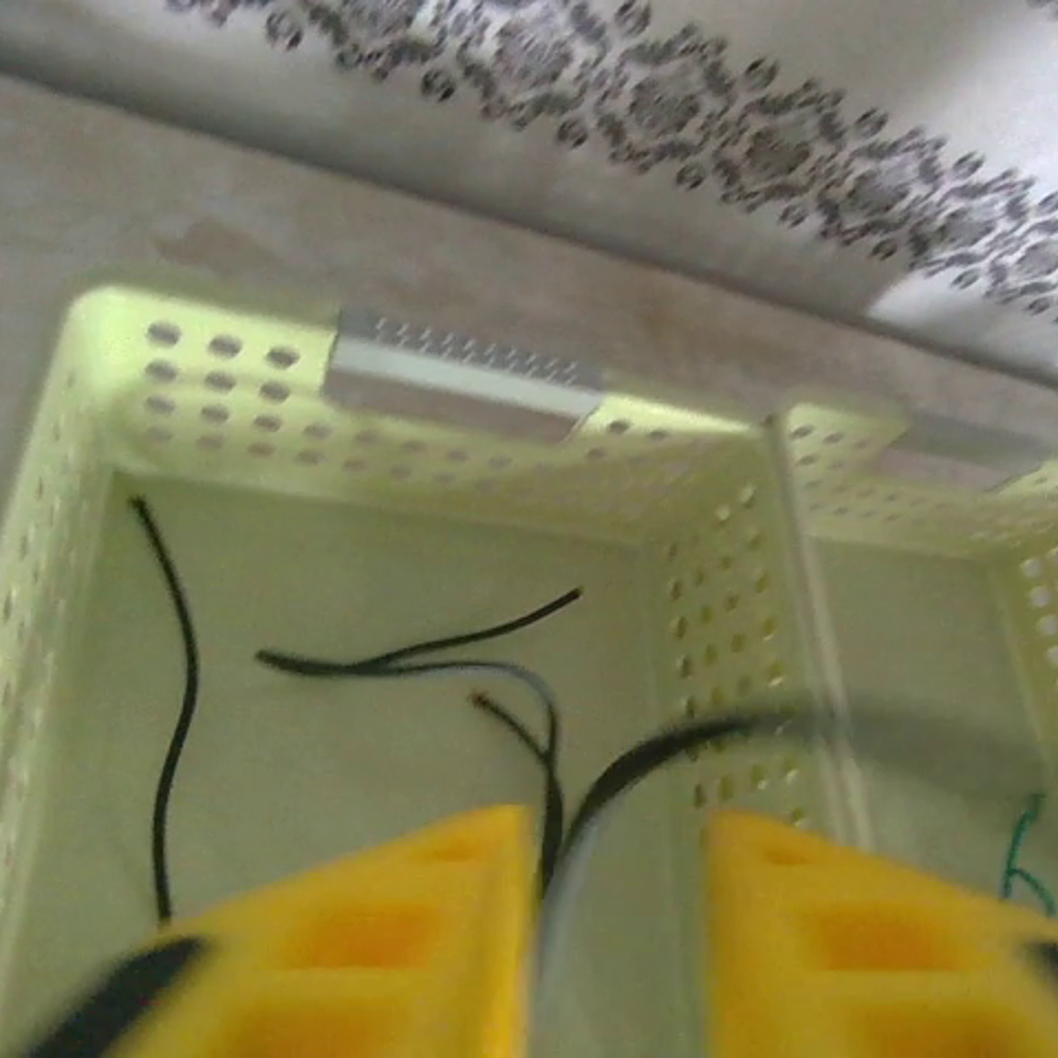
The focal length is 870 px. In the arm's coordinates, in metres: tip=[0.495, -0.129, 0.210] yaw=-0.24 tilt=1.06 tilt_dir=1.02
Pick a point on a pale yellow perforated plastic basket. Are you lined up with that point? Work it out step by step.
Pale yellow perforated plastic basket: at (999, 600)
Spot straight below the gripper: (291, 957)
Error right in the picture ≈ 0.307 m
Error up in the picture ≈ 0.174 m
Picture right, in the arm's axes = (cos(yaw), sin(yaw)) = (cos(-0.24), sin(-0.24)) = (0.971, -0.238)
Picture up, in the arm's axes = (-sin(yaw), cos(yaw)) = (0.238, 0.971)
Move = error right × picture right + error up × picture up = 0.307 × (0.971, -0.238) + 0.174 × (0.238, 0.971) = (0.340, 0.096) m
Goal = tip + move = (0.495, -0.129) + (0.340, 0.096) = (0.835, -0.033) m
Distance to move = √(0.340² + 0.096²) = 0.353 m
Lined up (within 0.02 m)? 0.353 ≥ 0.02, so no
